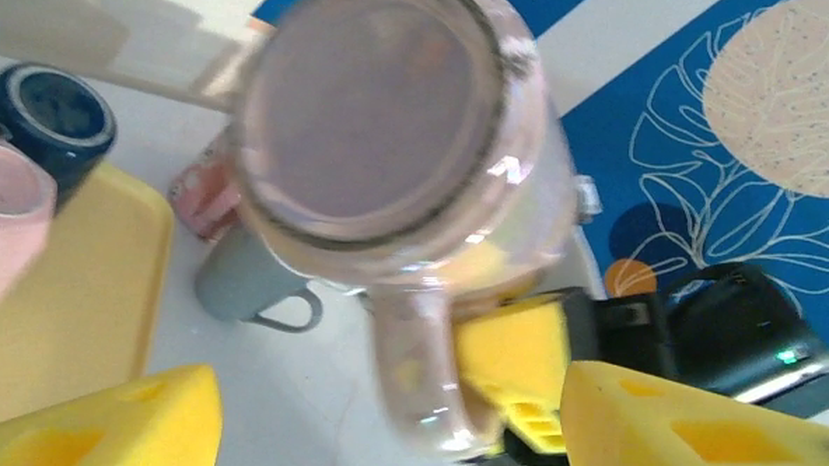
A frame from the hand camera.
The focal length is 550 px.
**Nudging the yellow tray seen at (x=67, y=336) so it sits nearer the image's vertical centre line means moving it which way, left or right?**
right

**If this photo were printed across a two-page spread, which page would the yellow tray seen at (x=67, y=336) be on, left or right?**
left

